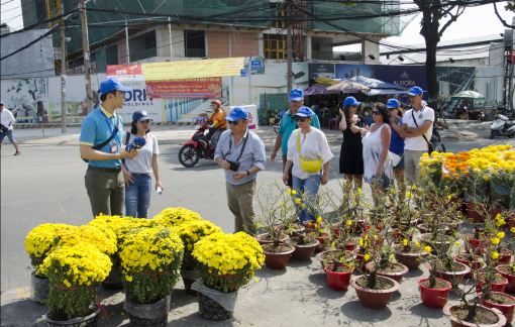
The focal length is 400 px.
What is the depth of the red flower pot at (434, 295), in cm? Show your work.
Endpoints: (419, 288), (451, 288)
Physical size ≈ 26.4 cm
Size in pixels = 451 - 419 = 32 px
Distance from the camera = focal length * physical size / size in pixels = 400 * 26.4 / 32 = 330.0 cm
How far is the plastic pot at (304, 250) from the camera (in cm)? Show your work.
Endpoints: (285, 242), (319, 242)
Physical size ≈ 36.8 cm
Size in pixels = 319 - 285 = 34 px
Distance from the camera = focal length * physical size / size in pixels = 400 * 36.8 / 34 = 432.9 cm
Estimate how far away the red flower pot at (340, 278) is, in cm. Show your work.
Endpoints: (324, 269), (352, 270)
Physical size ≈ 24.5 cm
Size in pixels = sqrt((352 - 324)^2 + (270 - 269)^2) = 28 px
Distance from the camera = focal length * physical size / size in pixels = 400 * 24.5 / 28 = 350.0 cm
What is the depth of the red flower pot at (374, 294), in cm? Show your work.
Endpoints: (350, 284), (399, 284)
Physical size ≈ 39.7 cm
Size in pixels = 399 - 350 = 49 px
Distance from the camera = focal length * physical size / size in pixels = 400 * 39.7 / 49 = 324.1 cm
